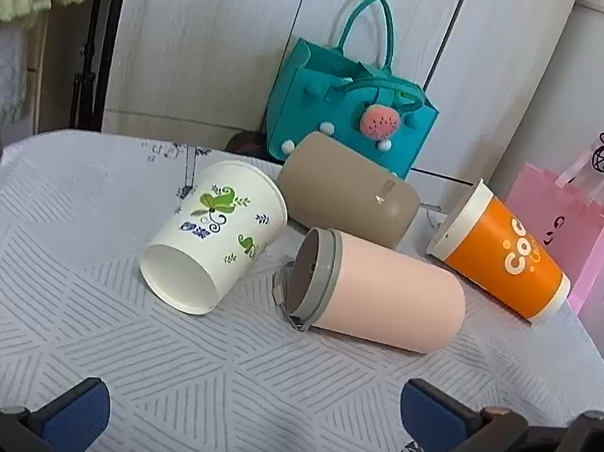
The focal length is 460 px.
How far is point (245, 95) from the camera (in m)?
0.92
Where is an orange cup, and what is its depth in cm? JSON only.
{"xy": [483, 242], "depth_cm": 36.9}
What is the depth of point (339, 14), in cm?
82.0
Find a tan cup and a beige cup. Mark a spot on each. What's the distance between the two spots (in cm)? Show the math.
Tan cup: at (327, 184), depth ≈ 34.1 cm
Beige cup: at (344, 283), depth ≈ 26.2 cm
Gap in the image plane ≈ 7.4 cm
Depth gap = 34.1 - 26.2 = 7.9 cm
Total distance = √(gap in the image plane² + depth gap²) = √(7.4² + 7.9²) = 10.8 cm
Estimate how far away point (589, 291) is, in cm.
79.9
